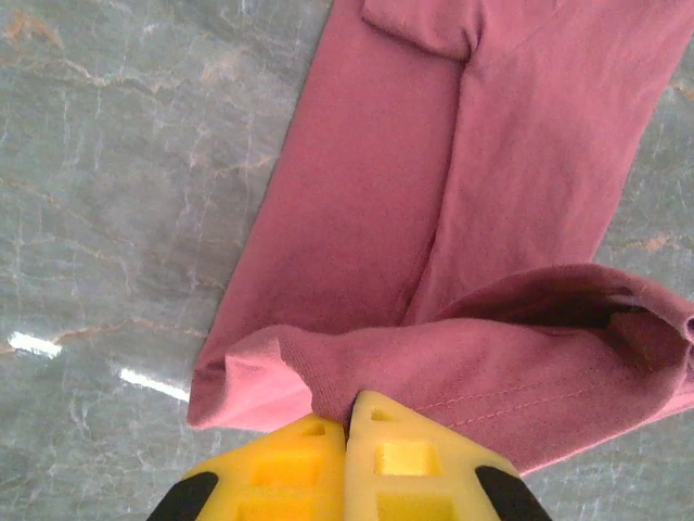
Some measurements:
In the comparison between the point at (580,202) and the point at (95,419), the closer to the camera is the point at (95,419).
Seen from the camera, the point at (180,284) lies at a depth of 0.210 meters.
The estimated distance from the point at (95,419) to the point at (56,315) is 0.056 meters.
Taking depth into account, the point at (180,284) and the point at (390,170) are 0.122 meters apart.
